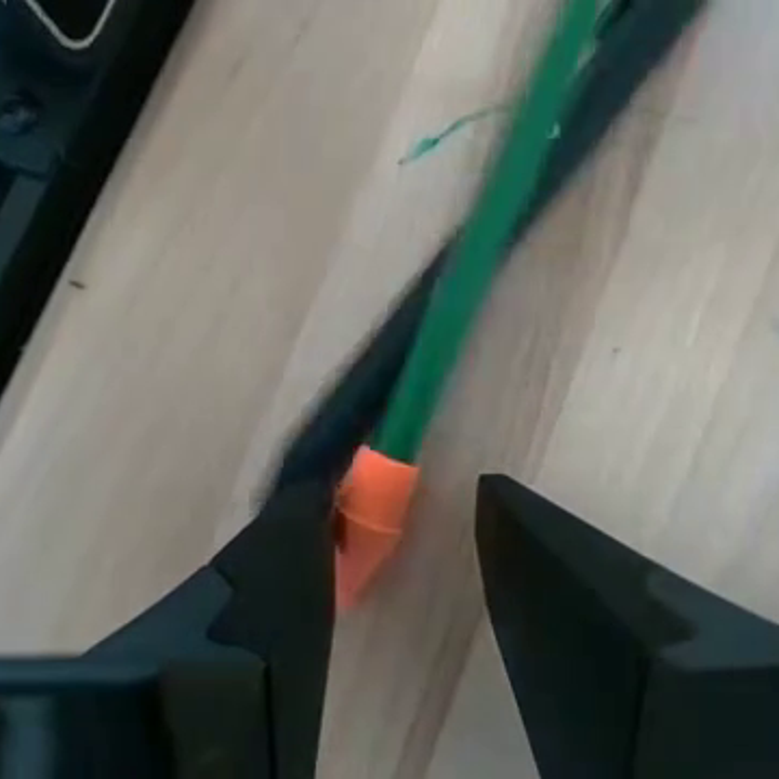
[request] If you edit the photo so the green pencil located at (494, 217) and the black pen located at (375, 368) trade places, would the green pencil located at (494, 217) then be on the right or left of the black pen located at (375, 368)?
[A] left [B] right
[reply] A
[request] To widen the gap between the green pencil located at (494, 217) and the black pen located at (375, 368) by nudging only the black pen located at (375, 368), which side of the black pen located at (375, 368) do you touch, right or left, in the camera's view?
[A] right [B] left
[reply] A
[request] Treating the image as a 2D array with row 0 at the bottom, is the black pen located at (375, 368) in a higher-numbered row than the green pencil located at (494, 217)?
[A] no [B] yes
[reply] A
